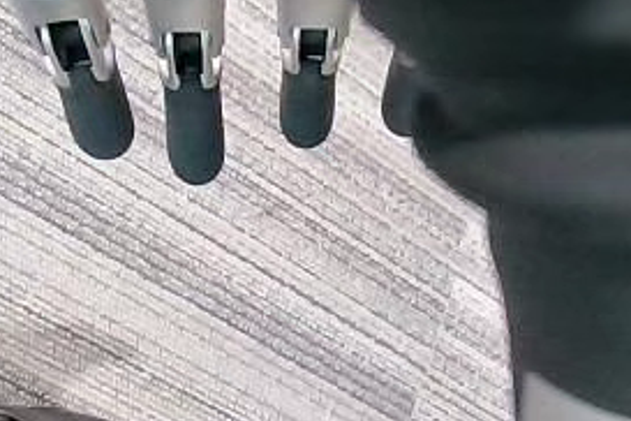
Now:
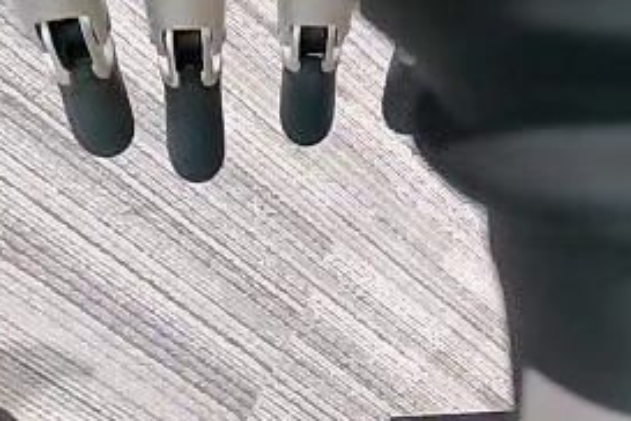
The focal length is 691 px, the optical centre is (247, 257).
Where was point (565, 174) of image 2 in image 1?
on the gripper
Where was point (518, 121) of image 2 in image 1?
on the gripper
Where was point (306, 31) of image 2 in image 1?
on the gripper
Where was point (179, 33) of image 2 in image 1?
on the gripper
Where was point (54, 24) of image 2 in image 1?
on the gripper
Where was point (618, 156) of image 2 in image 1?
on the gripper
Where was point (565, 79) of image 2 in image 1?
on the gripper
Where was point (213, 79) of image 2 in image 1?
on the gripper
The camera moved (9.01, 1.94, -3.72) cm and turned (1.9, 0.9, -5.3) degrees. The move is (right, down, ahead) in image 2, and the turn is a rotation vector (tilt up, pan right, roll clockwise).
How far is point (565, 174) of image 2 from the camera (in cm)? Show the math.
Match in image 1: it moves with the camera, so can't triangulate
Depth ≈ 4.8 cm
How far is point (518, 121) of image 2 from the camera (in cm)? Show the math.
Match in image 1: it moves with the camera, so can't triangulate
Depth ≈ 4.8 cm
